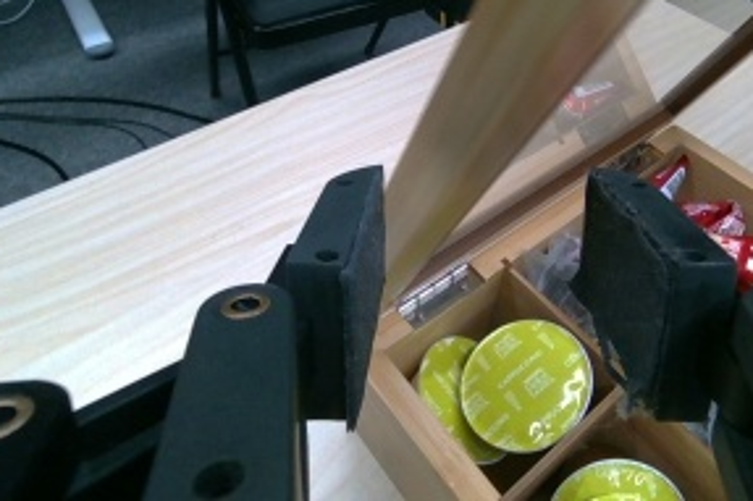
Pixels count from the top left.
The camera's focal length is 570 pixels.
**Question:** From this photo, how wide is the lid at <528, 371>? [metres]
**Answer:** 0.052 metres or so.

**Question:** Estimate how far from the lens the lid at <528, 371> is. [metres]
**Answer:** I'd say 0.224 metres.

